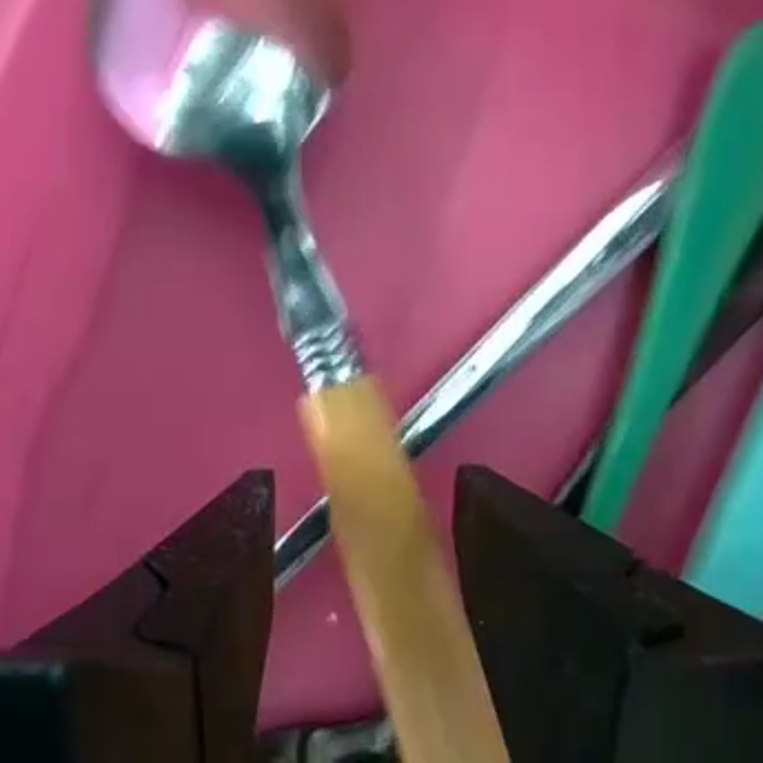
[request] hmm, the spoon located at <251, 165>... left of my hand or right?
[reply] left
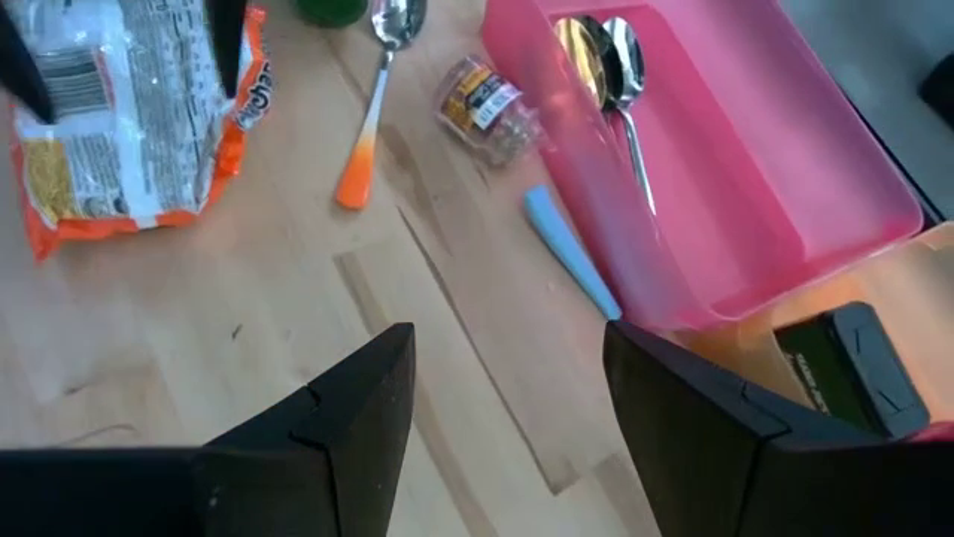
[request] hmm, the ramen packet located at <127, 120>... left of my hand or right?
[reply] left
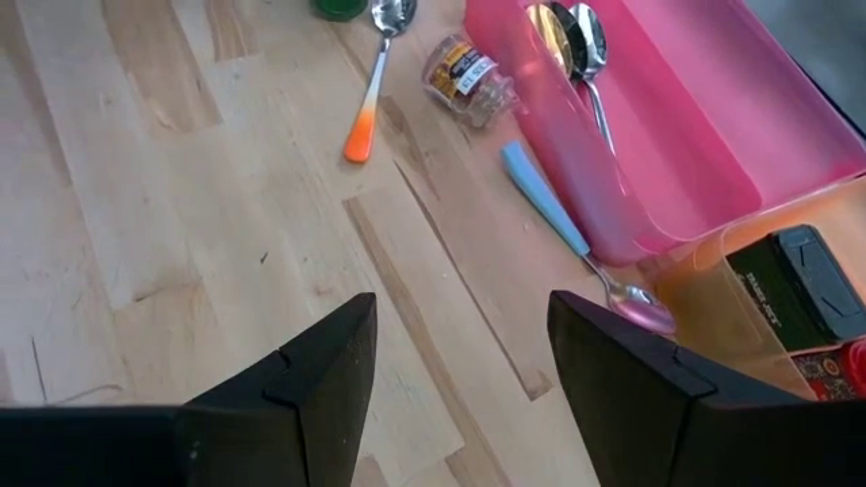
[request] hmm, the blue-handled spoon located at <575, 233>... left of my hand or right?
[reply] right
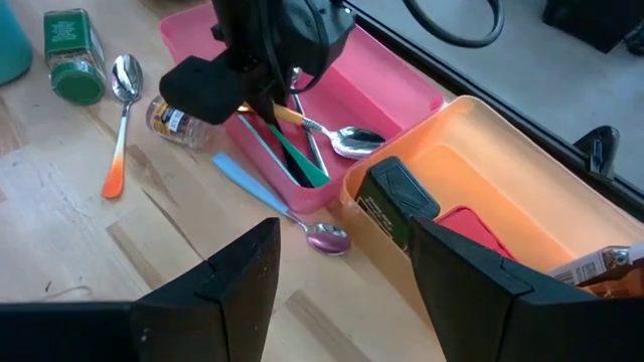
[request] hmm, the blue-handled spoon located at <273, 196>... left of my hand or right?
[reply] left
